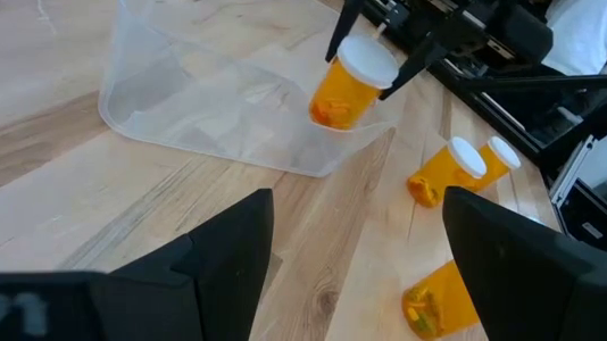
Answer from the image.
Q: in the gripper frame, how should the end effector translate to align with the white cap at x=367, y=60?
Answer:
1.6 cm right and 2.0 cm up.
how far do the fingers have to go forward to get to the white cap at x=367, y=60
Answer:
15.7 cm.
